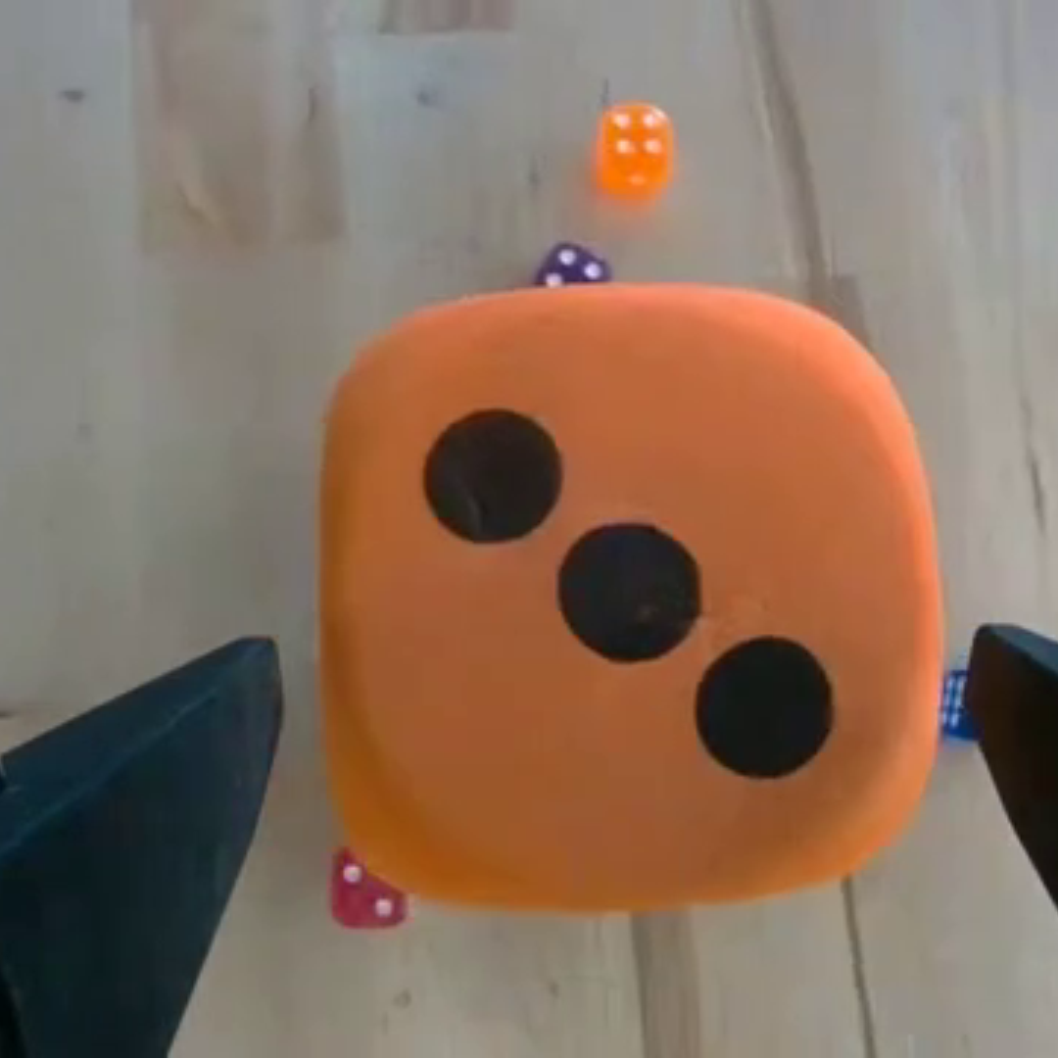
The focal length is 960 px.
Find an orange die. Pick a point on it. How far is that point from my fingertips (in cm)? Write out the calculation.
Where the fingertips would meet: pixel (650, 684), depth ≈ 10.9 cm
Orange die: pixel (627, 598), depth ≈ 11.6 cm
Forward = object depth - fingertip depth = 11.6 - 10.9 = 0.7 cm
Right of the fingertips ≈ -0.2 cm
Down from the fingertips ≈ -0.9 cm
Total distance = √(forward² + right² + down²) = √(0.7² + (-0.2)² + (-0.9)²) = 1.2 cm
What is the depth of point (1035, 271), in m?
0.215
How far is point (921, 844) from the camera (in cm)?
19.3
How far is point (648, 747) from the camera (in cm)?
11.4
